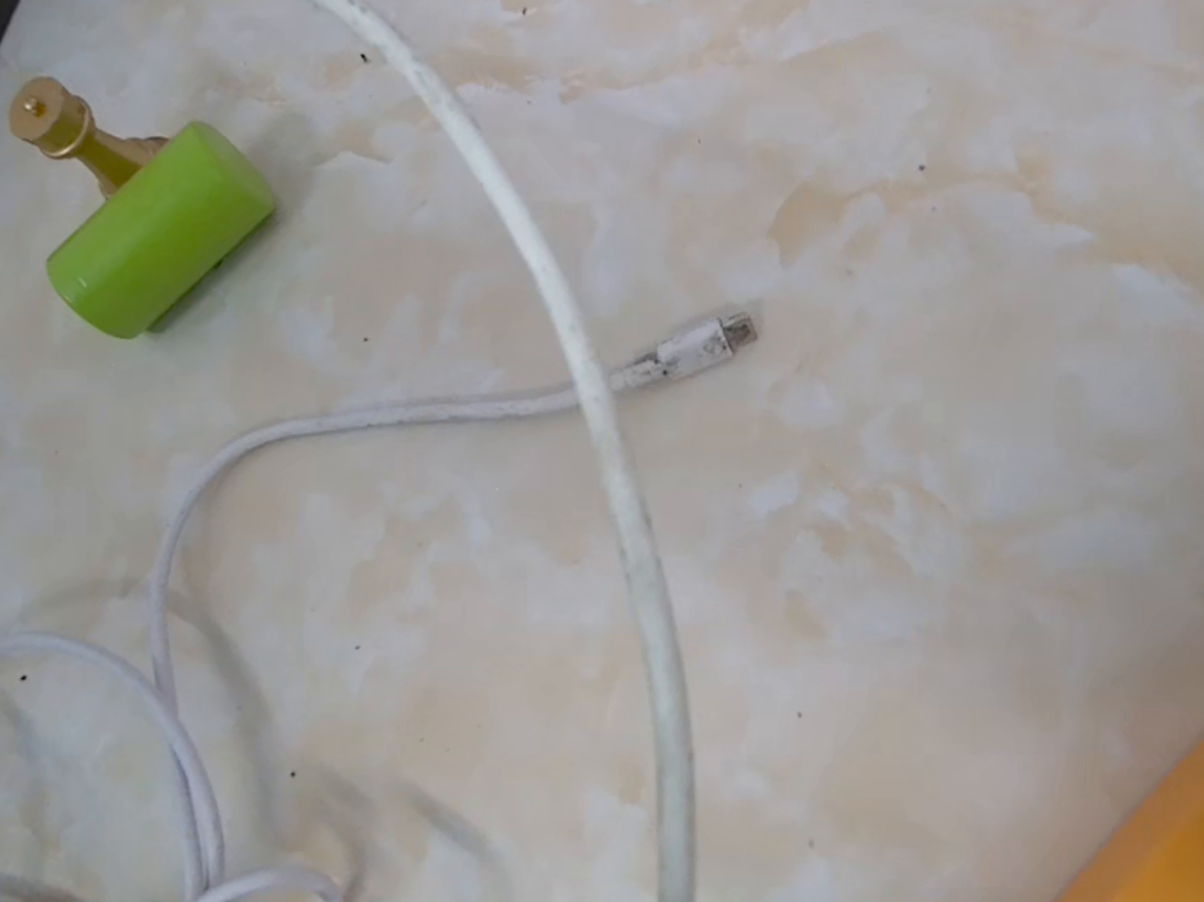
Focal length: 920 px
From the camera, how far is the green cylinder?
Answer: 252 millimeters
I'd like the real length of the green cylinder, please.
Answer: 60 millimeters
